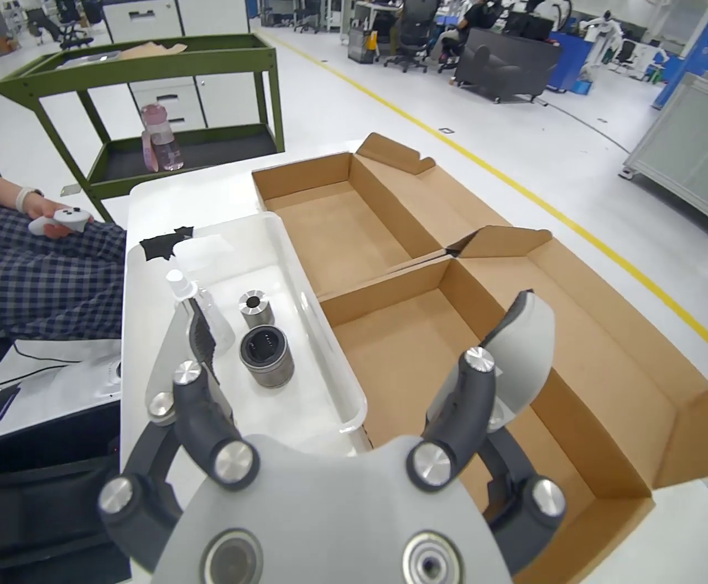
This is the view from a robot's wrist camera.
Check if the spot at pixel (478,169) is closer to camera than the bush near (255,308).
no

